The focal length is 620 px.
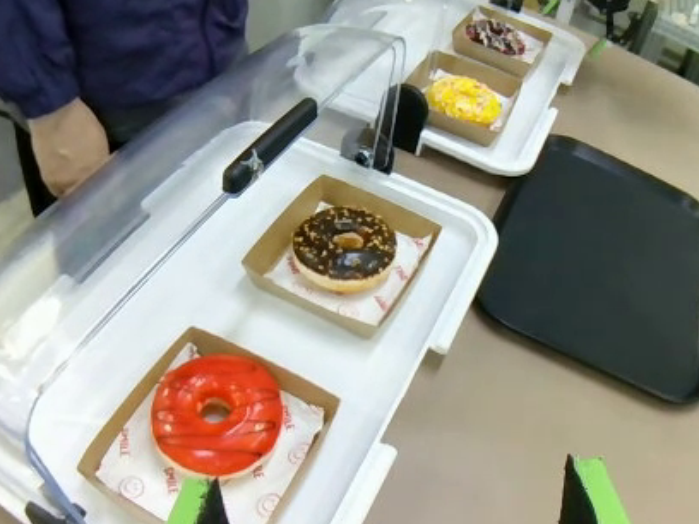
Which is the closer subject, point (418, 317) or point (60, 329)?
point (60, 329)

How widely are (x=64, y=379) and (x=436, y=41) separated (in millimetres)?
655

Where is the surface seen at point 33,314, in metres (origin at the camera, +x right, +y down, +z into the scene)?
(-0.163, 0.025, 0.292)

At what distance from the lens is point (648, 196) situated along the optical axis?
72.1 cm

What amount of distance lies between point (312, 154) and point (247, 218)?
0.103m

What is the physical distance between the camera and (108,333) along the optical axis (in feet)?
1.587

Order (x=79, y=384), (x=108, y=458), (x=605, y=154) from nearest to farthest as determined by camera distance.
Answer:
(x=108, y=458)
(x=79, y=384)
(x=605, y=154)

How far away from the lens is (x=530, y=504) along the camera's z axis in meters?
0.430

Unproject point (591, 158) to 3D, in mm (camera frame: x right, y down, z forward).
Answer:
(309, -135, 747)

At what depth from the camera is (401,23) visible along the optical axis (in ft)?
2.080

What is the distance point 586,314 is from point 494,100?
31.2 cm

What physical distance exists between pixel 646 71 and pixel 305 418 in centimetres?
90.2

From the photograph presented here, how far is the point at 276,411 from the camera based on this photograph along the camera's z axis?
42.3 cm

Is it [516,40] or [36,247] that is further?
[516,40]

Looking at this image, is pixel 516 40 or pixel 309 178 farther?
pixel 516 40

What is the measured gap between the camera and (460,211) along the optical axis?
1.994ft

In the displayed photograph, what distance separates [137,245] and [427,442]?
266 mm

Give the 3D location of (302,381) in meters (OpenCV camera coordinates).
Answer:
(-0.035, 0.087, 0.449)

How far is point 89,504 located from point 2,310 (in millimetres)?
166

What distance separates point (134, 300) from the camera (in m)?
0.510

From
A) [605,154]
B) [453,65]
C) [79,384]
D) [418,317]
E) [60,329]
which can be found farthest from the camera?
[453,65]

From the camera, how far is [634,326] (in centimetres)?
57.0

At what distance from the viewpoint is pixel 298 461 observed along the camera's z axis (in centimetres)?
42.6
